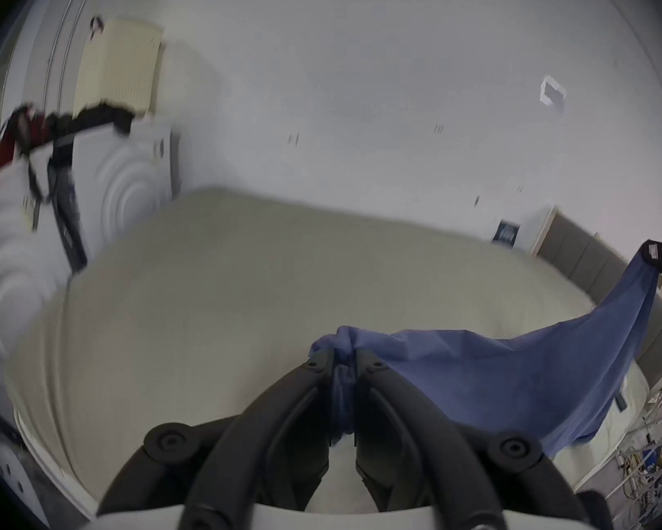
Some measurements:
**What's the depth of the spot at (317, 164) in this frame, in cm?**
Approx. 99.3 cm

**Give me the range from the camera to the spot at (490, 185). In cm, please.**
Approx. 98.4 cm

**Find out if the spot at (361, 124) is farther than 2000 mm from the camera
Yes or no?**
No

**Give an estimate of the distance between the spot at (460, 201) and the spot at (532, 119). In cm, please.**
Approx. 66.9 cm

